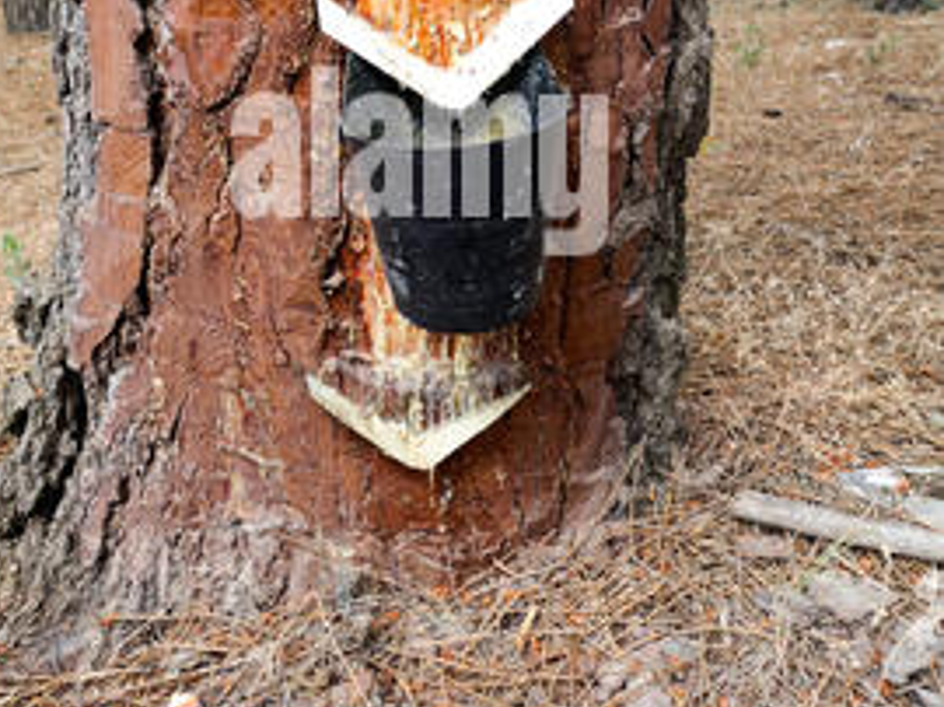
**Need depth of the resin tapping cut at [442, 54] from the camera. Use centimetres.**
84.8 cm

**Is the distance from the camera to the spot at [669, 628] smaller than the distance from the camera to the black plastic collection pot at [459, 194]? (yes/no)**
no

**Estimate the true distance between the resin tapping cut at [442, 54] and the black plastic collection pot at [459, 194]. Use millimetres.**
135 mm

